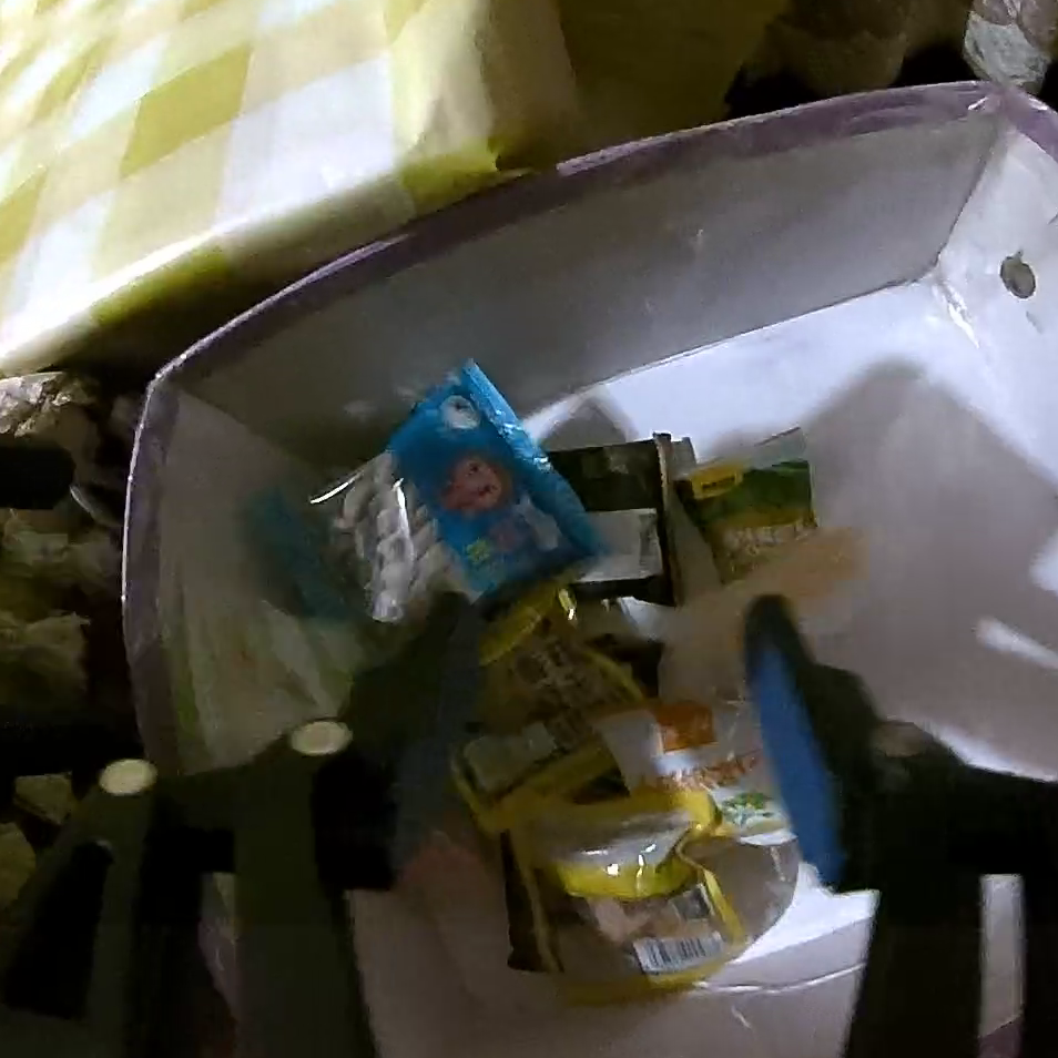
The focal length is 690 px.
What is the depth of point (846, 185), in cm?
20.7
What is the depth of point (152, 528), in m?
0.169
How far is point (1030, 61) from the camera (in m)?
0.697
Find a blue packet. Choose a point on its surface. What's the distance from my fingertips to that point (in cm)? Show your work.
Where the fingertips would meet: at (618, 631), depth ≈ 12.9 cm
Blue packet: at (507, 514), depth ≈ 22.2 cm
Ahead = object depth - fingertip depth = 22.2 - 12.9 = 9.3 cm
Right of the fingertips ≈ -3.6 cm
Down from the fingertips ≈ -1.3 cm
Straight-line distance = √(ahead² + right² + down²) = √(9.3² + (-3.6)² + (-1.3)²) = 10.1 cm
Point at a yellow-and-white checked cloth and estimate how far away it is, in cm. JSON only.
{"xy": [261, 3], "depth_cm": 21.1}
